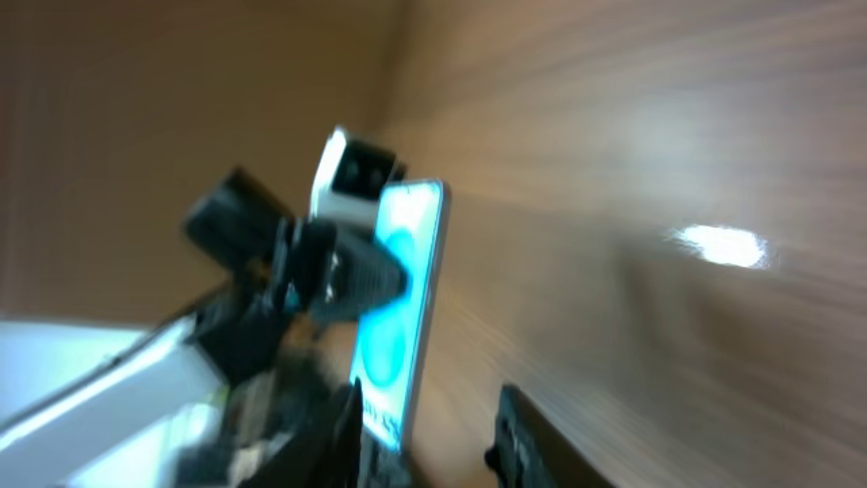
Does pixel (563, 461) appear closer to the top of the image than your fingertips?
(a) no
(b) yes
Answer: a
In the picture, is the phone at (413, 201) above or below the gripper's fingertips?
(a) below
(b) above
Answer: b
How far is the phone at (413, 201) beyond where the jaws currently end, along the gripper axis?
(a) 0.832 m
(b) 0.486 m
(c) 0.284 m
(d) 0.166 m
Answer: d
